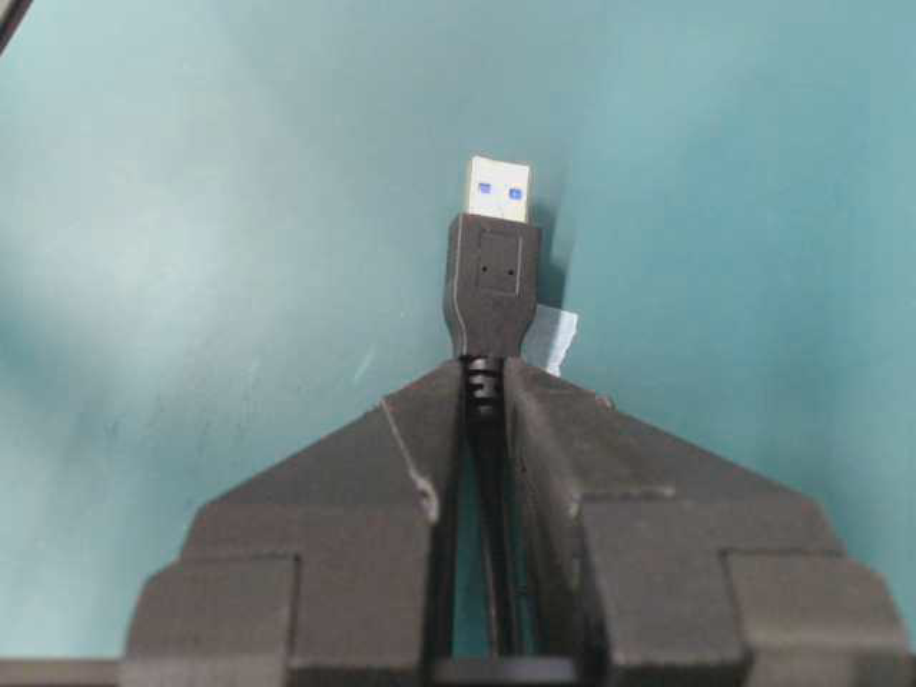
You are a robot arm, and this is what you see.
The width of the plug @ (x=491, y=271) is 0.015 metres.
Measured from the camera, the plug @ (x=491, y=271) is 0.159 metres away.
